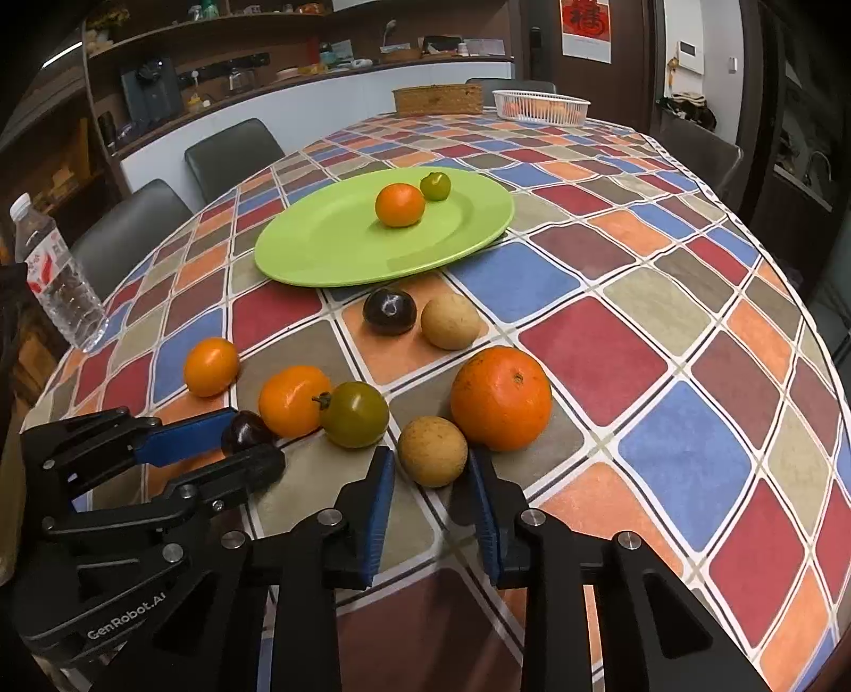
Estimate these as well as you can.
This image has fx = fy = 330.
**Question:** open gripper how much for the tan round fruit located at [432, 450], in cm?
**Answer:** That'd be about 2.7 centimetres.

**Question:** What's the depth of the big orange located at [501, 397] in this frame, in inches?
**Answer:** It's roughly 4.5 inches from the lens.

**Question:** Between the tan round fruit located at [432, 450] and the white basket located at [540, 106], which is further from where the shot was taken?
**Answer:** Looks like the white basket.

